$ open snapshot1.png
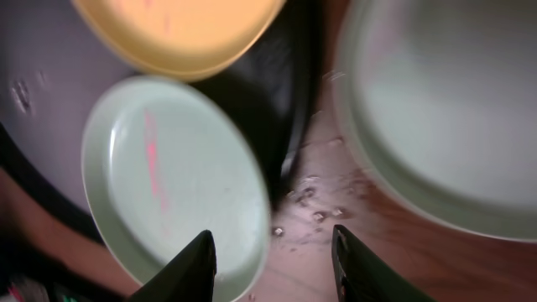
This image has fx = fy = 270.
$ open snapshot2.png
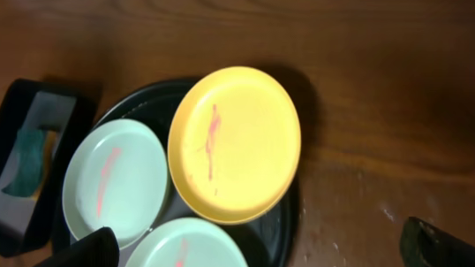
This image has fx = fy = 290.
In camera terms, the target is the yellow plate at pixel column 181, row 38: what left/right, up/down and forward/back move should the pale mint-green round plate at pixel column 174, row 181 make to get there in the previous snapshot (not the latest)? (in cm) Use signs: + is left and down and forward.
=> -2.3, -10.6, -5.2
